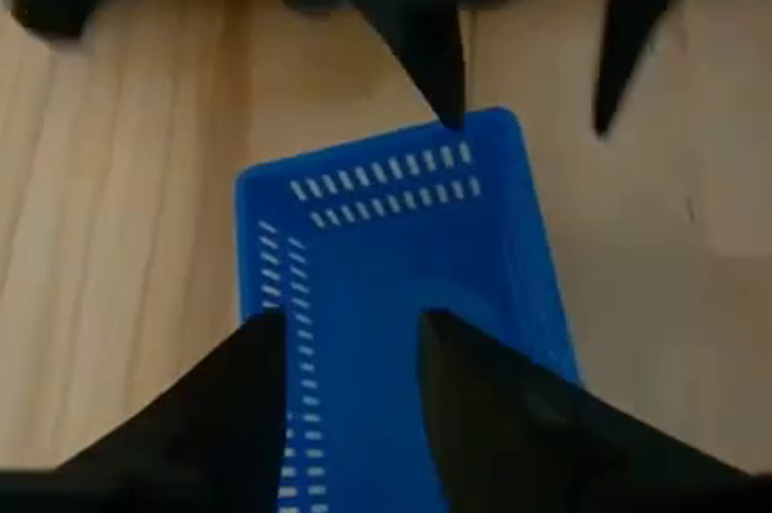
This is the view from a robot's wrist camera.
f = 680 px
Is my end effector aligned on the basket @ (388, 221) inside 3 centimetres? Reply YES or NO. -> NO
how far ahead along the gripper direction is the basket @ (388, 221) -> Approximately 19.5 centimetres.
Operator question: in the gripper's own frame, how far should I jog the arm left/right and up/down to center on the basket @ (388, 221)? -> Right: 2.8 centimetres and down: 4.8 centimetres.
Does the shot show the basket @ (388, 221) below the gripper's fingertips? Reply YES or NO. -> NO.
